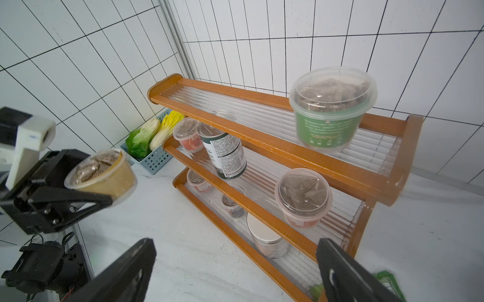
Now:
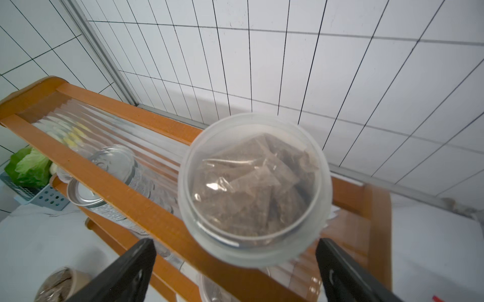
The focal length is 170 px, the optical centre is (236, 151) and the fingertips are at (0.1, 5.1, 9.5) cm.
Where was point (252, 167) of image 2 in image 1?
[332, 87]
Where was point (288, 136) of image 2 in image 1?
[352, 79]
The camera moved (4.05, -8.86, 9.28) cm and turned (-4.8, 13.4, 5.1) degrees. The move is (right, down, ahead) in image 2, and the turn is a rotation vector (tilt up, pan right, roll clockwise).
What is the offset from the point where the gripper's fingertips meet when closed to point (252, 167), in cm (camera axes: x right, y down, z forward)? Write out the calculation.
Match in image 1: (332, 87)
Lens distortion: small, but non-square pixels can throw off triangulation
Depth: about 8.5 cm
Right of the camera = (x - centre x) * depth / focal length = (252 - 236) * 8.5 / 170 = 0.8 cm
Down from the camera = (y - centre y) * depth / focal length = (167 - 151) * 8.5 / 170 = 0.8 cm
From the fingertips = (right, down, depth) - fingertips = (0.8, 0.8, 8.5) - (0.1, 5.1, 9.5) = (0.7, -4.3, -1.0) cm
Between the fingers? no
